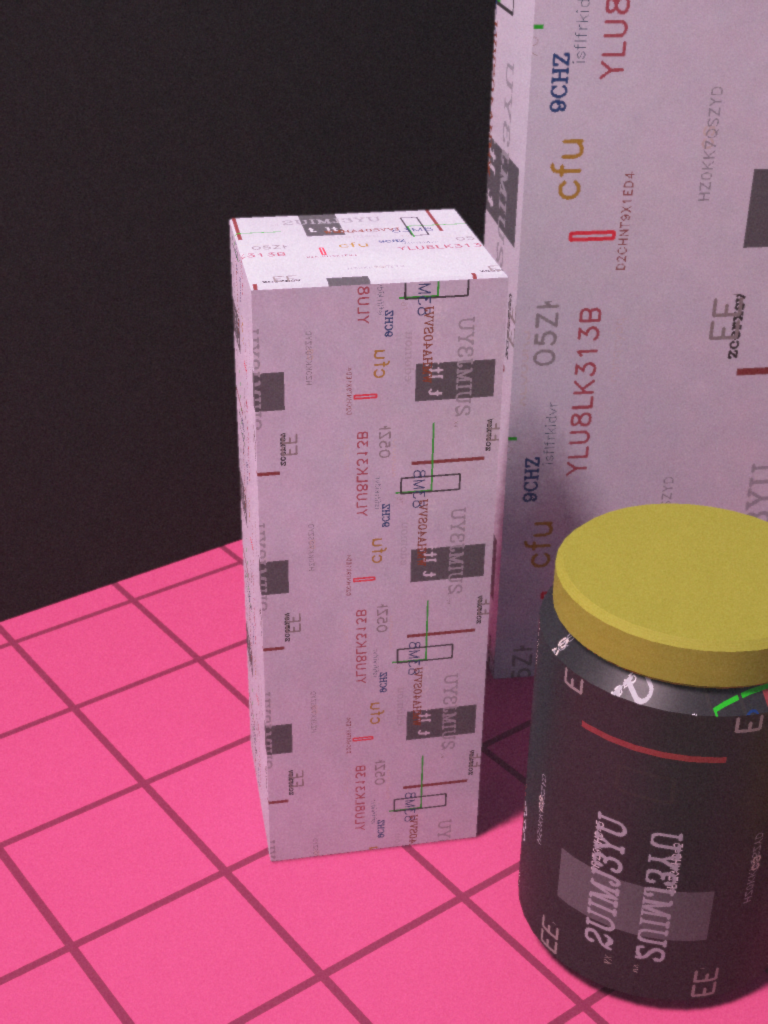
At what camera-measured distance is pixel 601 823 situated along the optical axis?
15.51 inches

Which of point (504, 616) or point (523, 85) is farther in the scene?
point (504, 616)

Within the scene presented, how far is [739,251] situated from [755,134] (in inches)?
1.61

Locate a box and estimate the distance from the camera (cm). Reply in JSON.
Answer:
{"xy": [366, 520], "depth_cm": 41.6}

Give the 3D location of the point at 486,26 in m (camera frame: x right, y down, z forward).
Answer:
(0.046, -0.220, 0.633)

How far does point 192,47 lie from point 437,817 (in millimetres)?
309

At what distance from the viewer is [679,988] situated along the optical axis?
16.26 inches

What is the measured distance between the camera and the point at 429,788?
0.470m

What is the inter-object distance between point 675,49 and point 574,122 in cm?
3.9

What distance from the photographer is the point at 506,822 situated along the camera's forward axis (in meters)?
0.492

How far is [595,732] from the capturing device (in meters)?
0.383

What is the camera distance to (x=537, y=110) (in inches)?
18.04

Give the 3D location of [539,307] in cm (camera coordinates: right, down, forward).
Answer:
(5.5, -7.2, 49.2)

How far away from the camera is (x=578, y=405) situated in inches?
20.18

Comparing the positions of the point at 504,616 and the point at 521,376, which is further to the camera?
the point at 504,616

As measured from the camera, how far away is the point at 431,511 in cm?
41.9

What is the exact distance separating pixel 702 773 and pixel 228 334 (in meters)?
0.320

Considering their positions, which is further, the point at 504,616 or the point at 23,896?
the point at 504,616
